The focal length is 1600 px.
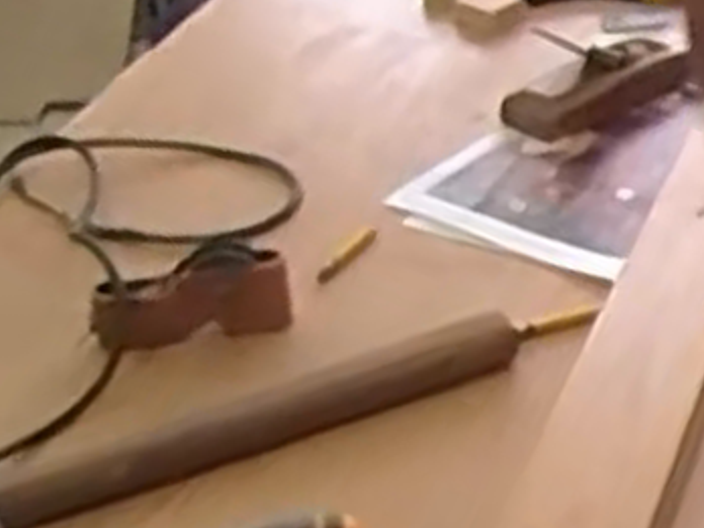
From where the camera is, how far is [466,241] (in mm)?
1017

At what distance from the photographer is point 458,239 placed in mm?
1025

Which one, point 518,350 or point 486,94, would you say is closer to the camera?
point 518,350

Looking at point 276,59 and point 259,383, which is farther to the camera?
point 276,59

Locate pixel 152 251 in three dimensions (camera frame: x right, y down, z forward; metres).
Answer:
(-0.128, -0.008, 1.035)

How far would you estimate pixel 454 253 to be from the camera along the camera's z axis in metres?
1.001

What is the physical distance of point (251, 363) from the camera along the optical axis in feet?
2.912

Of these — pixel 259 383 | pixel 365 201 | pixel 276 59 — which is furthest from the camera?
pixel 276 59

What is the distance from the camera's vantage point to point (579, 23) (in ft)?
4.240

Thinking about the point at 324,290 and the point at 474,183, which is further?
the point at 474,183

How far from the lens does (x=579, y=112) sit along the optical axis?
111.2 cm

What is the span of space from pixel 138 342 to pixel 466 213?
0.764ft

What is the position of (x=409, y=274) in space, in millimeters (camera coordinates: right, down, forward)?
(36, 6, 981)

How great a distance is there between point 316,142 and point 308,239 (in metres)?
0.167

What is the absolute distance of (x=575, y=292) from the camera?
0.925 m

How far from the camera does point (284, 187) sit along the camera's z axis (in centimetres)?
110.3

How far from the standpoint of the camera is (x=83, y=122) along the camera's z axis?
1205 millimetres

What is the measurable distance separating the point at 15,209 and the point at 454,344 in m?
0.365

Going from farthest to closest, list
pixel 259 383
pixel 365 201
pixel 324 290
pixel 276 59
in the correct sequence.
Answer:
pixel 276 59, pixel 365 201, pixel 324 290, pixel 259 383

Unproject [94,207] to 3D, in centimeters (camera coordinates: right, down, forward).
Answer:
(-17.4, -3.9, 108.3)

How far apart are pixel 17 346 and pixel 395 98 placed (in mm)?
346

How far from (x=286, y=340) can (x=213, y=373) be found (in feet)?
0.167

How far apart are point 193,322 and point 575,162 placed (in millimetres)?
303
